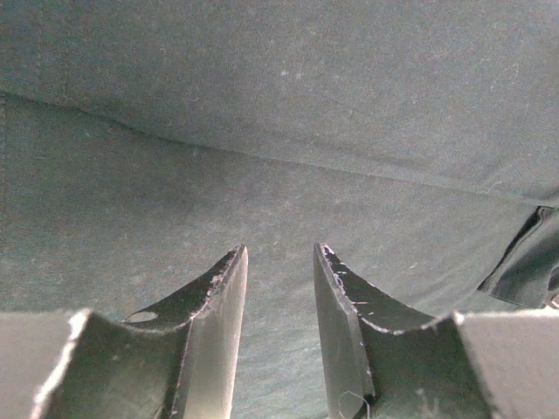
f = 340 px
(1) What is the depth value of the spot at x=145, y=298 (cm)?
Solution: 16.8
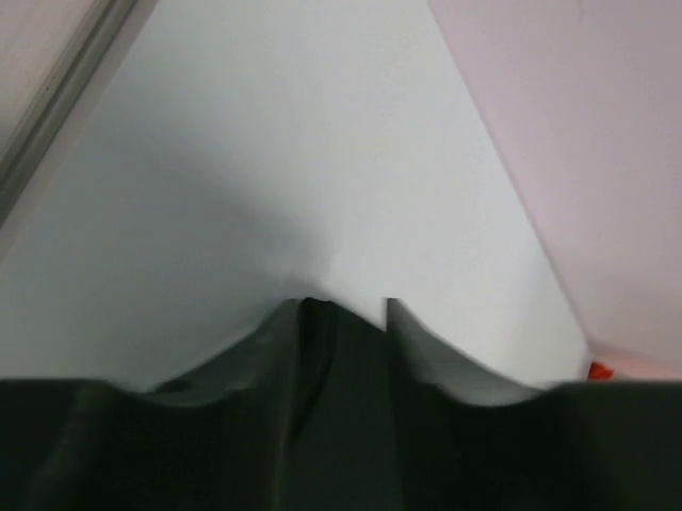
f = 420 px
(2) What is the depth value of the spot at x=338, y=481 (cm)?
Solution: 19.5
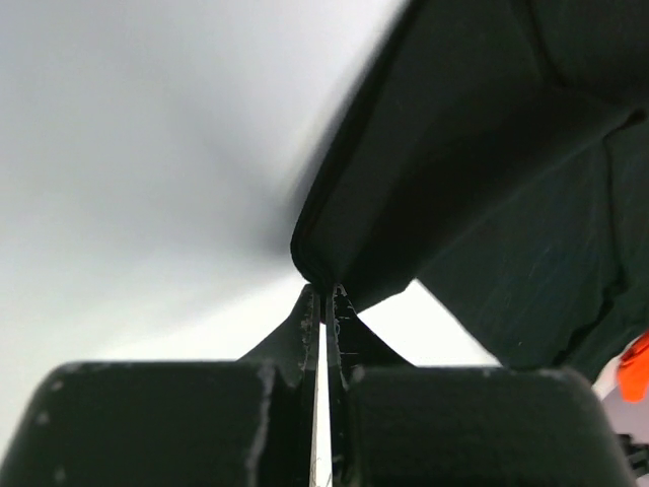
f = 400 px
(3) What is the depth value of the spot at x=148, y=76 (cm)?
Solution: 10.3
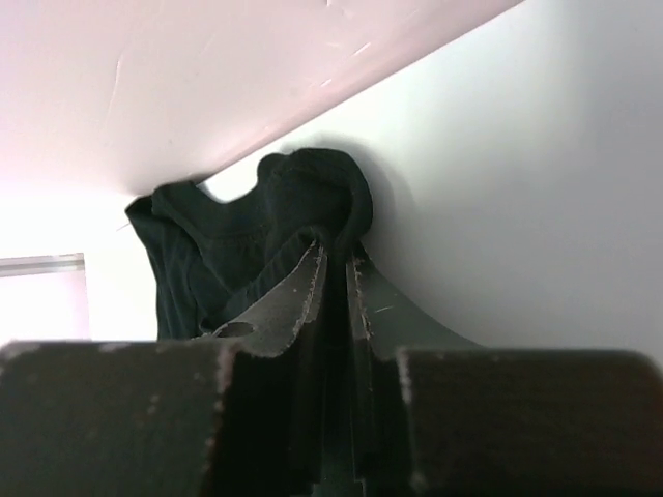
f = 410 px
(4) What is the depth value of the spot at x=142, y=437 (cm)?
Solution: 3.4
